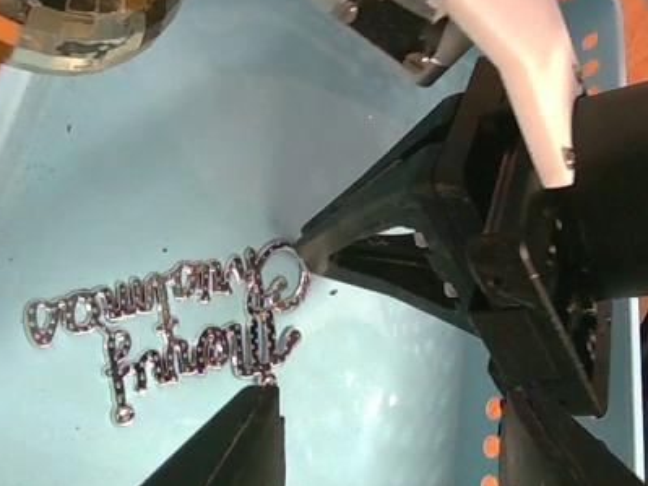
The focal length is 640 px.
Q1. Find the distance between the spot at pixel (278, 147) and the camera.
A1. 26.1cm

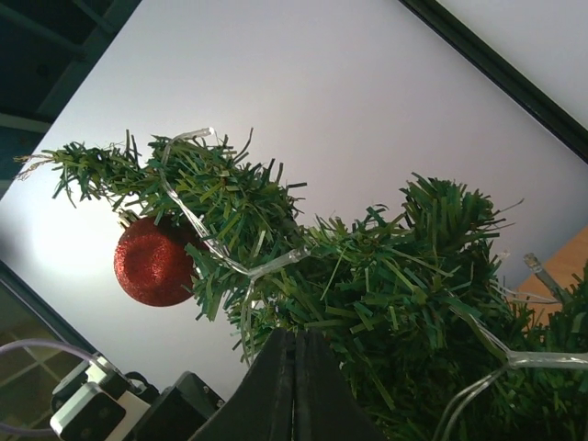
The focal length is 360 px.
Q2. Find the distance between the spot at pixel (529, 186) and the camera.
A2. 67.4cm

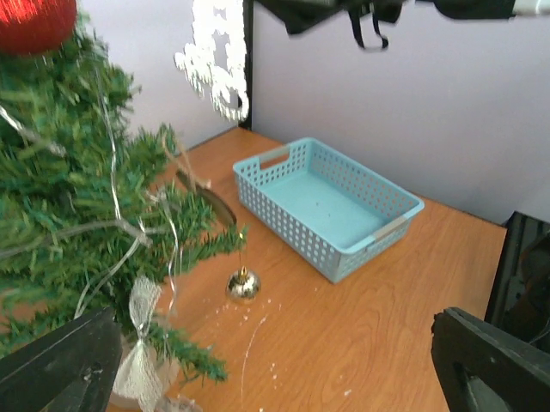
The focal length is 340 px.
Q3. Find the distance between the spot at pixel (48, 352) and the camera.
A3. 6.8cm

